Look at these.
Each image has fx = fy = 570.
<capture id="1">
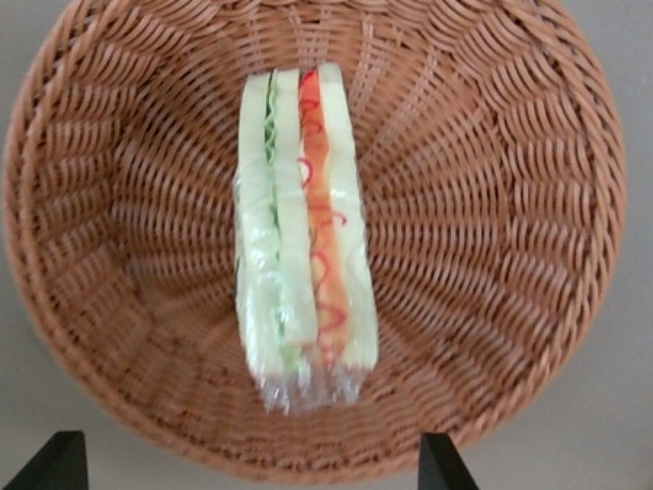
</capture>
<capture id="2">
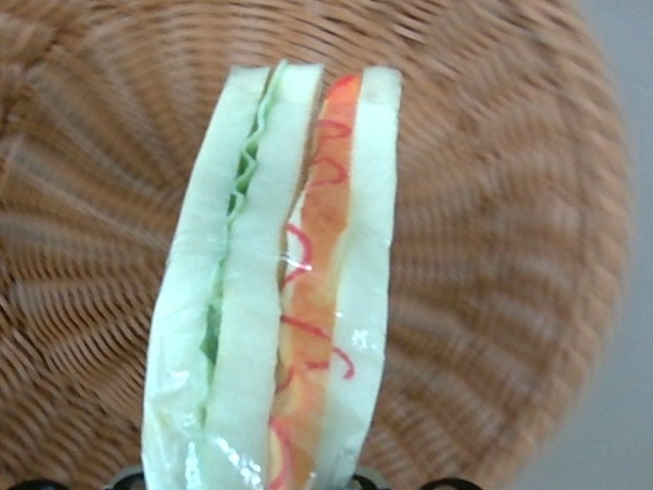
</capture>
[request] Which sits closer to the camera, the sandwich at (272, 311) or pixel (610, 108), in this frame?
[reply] the sandwich at (272, 311)
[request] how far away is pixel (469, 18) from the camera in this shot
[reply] ~203mm
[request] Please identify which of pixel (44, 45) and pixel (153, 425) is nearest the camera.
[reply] pixel (153, 425)
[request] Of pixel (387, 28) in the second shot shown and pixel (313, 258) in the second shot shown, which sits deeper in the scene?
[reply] pixel (387, 28) in the second shot shown
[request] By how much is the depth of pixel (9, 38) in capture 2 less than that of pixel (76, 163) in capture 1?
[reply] 69mm
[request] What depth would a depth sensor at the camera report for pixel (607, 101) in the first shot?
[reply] ~249mm
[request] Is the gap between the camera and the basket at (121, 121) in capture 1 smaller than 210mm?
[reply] no
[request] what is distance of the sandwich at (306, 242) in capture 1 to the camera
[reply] ~221mm
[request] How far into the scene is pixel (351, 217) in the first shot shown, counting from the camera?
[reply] ~231mm
